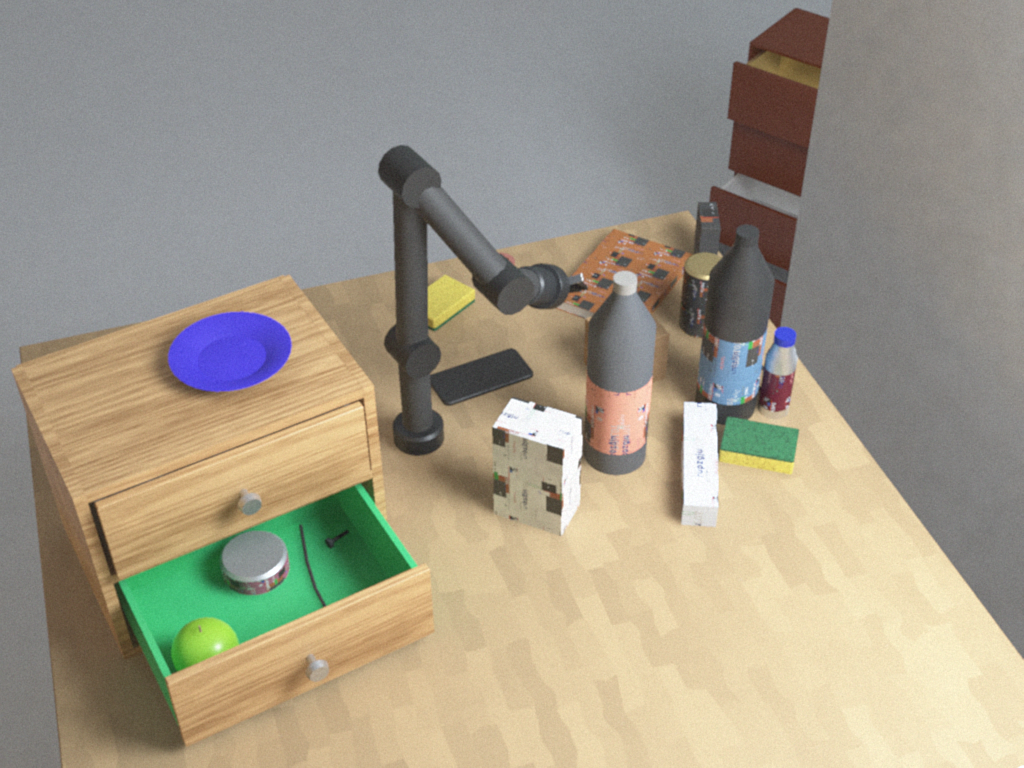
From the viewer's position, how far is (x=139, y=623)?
1582 millimetres

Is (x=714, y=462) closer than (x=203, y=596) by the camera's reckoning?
No

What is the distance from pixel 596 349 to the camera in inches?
69.89

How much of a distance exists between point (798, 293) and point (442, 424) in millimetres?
912

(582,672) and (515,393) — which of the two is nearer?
(582,672)

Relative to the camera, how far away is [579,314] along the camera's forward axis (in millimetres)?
2166

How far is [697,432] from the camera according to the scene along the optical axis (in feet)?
6.27

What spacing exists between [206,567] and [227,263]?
2.15 metres

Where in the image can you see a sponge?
(759, 445)

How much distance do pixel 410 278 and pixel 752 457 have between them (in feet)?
1.78

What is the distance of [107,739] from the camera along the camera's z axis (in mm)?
1597

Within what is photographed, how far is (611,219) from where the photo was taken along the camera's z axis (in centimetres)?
395.0

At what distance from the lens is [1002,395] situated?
1.99 meters

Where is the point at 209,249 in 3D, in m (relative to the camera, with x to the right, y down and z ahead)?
(-0.850, -0.378, 3.857)

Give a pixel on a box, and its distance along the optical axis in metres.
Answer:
(699, 465), 1.864 metres

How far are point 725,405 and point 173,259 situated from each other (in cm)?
227.7

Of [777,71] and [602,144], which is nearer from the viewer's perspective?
[777,71]

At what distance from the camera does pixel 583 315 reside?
2.16m

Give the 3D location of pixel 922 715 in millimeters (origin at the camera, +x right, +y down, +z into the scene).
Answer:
(482, 389, 1613)
